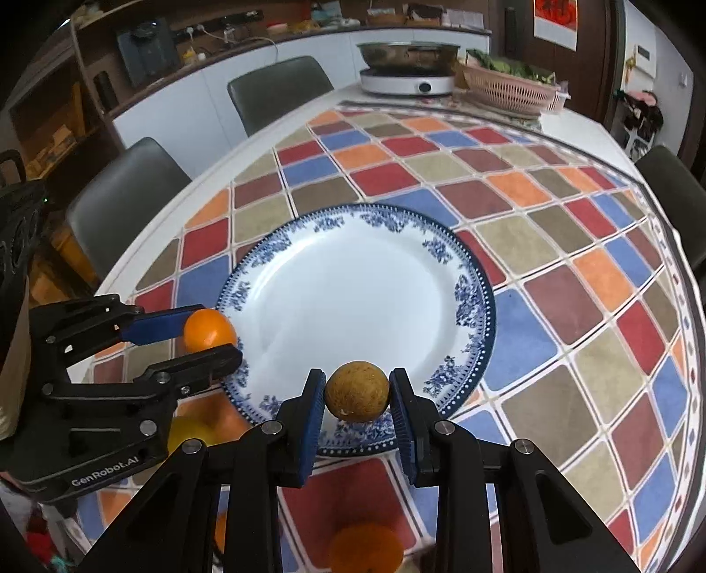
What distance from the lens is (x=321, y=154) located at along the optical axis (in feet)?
1.184

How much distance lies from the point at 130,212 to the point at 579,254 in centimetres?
94.1

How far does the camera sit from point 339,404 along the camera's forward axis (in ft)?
0.347

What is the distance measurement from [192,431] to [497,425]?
0.631ft

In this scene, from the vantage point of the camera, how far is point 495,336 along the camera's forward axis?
0.537ft

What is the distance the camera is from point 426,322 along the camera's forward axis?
0.189 m

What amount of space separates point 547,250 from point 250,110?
0.783 m

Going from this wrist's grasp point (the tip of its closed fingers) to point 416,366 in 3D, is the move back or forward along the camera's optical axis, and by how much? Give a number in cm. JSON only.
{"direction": "forward", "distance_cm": 4.4}

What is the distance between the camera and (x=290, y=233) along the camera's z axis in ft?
0.814

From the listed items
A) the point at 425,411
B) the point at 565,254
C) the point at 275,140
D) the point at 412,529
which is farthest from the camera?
the point at 275,140

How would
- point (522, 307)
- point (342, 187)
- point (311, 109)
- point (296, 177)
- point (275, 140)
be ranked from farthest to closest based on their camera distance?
point (311, 109), point (275, 140), point (296, 177), point (342, 187), point (522, 307)

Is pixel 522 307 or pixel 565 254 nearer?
pixel 522 307

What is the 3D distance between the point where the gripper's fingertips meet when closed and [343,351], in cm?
5.8

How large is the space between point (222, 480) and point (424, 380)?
0.131 meters

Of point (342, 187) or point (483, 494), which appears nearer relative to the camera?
point (483, 494)

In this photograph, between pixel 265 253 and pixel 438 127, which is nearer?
pixel 265 253

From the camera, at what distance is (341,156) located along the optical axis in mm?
347

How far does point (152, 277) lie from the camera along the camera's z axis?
26.7cm

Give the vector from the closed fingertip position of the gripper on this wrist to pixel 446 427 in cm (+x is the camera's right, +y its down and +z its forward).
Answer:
(2.7, 0.3, -5.2)

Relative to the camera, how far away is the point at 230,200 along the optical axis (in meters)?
0.326

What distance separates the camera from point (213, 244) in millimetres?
279

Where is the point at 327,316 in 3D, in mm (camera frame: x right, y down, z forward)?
(-22, 9, 204)

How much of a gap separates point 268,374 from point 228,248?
0.162 m

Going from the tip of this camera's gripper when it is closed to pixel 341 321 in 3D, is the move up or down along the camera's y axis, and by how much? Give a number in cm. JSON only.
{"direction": "up", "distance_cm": 2.4}

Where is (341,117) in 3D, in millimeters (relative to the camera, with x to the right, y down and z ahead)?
(-31, -376, 455)

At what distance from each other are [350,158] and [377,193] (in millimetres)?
104

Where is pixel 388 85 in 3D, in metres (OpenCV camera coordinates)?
(0.073, -0.501, 0.474)
